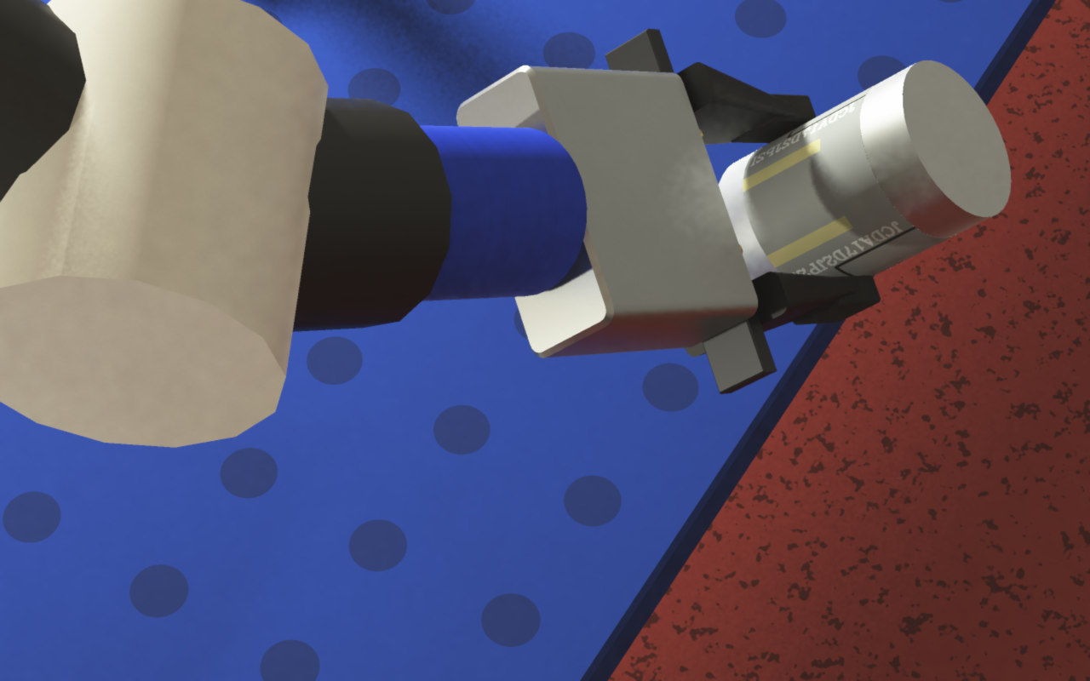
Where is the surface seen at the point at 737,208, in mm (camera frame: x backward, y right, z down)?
(-819, 55, -38)

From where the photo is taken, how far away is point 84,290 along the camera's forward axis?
1.924ft

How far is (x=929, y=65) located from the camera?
801mm

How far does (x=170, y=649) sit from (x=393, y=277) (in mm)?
327

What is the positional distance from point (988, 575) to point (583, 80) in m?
1.226

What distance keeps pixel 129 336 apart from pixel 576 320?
153 mm

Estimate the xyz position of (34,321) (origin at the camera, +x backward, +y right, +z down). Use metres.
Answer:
(-0.599, -0.107, -0.004)

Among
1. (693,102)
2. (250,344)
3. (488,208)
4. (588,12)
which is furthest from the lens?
(588,12)

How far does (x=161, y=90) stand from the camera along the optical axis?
606mm

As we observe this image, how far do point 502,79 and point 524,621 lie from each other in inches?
10.83

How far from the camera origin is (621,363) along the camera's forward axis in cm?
101.0

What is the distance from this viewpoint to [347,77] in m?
1.074

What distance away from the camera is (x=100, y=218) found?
1.934ft

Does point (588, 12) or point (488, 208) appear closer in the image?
point (488, 208)

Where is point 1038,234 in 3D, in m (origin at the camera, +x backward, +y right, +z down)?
(-2.054, 0.355, -0.076)

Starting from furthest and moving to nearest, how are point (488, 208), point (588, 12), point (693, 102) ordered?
point (588, 12)
point (693, 102)
point (488, 208)

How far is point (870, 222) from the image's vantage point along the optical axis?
795 mm

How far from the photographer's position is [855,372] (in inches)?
78.46

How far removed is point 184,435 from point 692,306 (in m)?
0.160

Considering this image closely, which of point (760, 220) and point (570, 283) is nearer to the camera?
point (570, 283)

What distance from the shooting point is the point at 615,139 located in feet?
2.434

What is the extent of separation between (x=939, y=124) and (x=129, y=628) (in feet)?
1.098

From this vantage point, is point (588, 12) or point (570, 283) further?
point (588, 12)
